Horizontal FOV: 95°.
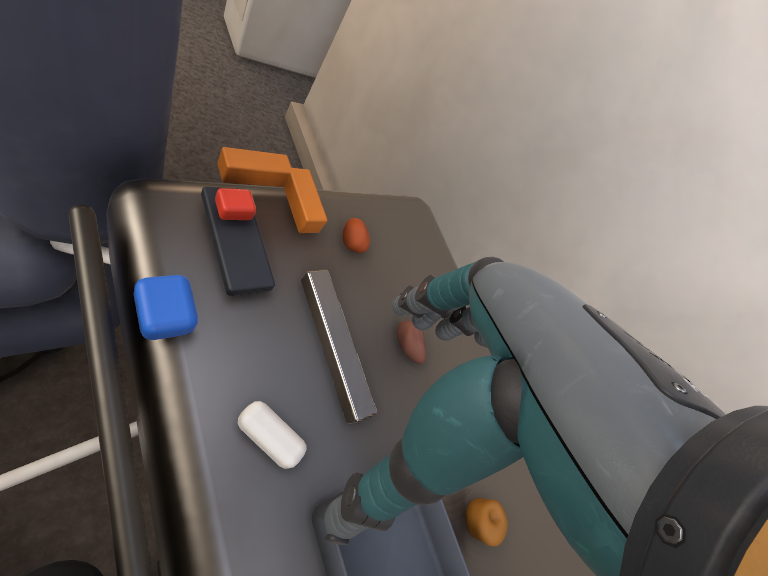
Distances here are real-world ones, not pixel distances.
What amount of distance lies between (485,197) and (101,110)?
110.1cm

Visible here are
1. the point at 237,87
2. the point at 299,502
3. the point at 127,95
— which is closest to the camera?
the point at 299,502

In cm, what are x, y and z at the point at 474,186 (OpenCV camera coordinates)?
(32.4, -36.4, 127.0)

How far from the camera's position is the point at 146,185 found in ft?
1.26

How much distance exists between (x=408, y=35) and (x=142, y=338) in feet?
5.12

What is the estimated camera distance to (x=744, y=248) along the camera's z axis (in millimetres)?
765

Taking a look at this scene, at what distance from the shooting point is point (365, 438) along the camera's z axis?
39.3 cm

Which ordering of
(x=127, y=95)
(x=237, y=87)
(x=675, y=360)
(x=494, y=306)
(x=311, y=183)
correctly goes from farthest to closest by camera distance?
(x=237, y=87), (x=675, y=360), (x=311, y=183), (x=127, y=95), (x=494, y=306)

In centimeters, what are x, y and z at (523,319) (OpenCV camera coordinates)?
(3.9, 0.9, 10.0)

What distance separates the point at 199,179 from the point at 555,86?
150.8 cm

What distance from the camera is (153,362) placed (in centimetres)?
32.5

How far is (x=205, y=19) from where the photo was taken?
2152mm

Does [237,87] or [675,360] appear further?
[237,87]

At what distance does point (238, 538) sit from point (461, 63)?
4.731ft

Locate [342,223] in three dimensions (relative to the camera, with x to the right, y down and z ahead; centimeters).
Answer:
(-6.0, -9.4, 51.4)

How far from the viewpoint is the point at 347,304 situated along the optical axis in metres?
0.46

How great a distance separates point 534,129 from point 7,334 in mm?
1303

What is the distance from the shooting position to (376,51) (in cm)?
158.3

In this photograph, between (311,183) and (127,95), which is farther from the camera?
(311,183)

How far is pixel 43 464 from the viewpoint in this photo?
38.1cm

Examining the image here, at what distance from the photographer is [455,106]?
129.4 cm

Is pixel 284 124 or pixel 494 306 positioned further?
pixel 284 124

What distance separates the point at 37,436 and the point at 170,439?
3.709 feet
